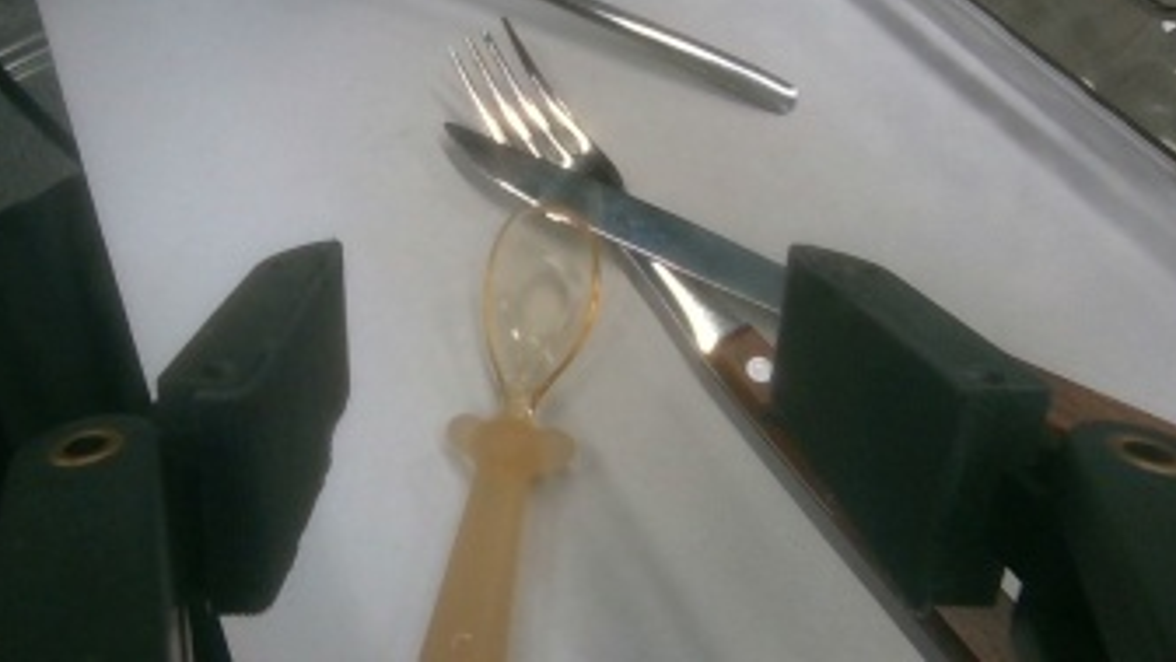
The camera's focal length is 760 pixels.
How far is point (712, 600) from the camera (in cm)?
15.0
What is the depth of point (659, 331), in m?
0.18
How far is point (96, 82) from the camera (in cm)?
24.4
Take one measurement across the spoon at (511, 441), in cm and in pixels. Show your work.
Real size ≈ 2.7 cm
Endpoints: (449, 430), (573, 452)
Size in the image = √((573 - 449)² + (452 - 430)²) = 126 px
